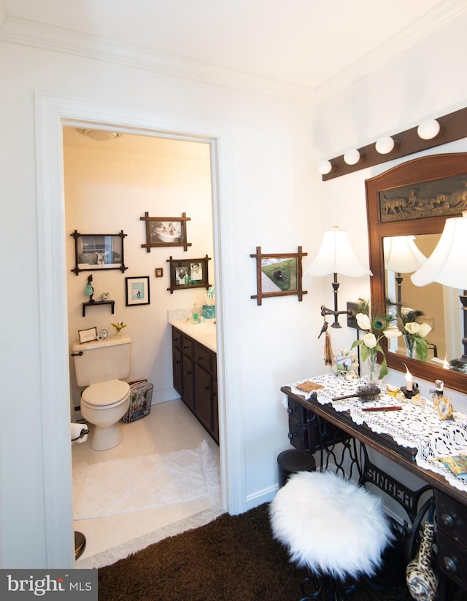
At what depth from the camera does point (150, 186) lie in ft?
10.9

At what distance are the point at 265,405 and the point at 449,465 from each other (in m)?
1.07

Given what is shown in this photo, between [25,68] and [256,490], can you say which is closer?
[25,68]

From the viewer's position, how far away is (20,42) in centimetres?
140

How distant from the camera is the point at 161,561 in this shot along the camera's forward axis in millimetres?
1626

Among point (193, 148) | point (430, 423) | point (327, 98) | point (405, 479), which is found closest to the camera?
point (430, 423)

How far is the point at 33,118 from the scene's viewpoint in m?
1.43

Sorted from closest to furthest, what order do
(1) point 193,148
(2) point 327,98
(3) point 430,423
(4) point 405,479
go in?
(3) point 430,423 → (4) point 405,479 → (2) point 327,98 → (1) point 193,148

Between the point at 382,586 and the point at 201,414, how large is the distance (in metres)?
1.73

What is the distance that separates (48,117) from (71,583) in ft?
6.84

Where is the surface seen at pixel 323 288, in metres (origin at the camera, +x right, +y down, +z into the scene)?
(0.60, -0.08, 2.18)

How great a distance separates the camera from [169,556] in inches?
65.1

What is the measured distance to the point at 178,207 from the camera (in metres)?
3.47

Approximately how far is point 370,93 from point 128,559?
8.95 feet

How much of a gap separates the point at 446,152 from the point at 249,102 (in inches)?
42.6

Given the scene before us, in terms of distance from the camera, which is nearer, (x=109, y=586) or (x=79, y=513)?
(x=109, y=586)

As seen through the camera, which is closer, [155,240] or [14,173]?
[14,173]

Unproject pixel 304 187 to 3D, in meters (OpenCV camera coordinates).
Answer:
(0.46, -0.73, 2.08)

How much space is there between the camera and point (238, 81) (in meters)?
1.83

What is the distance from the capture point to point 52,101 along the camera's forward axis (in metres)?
1.45

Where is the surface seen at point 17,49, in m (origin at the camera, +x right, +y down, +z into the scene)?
(-0.93, -1.08, 1.40)

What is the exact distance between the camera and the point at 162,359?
3518mm

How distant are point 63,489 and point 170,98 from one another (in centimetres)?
199
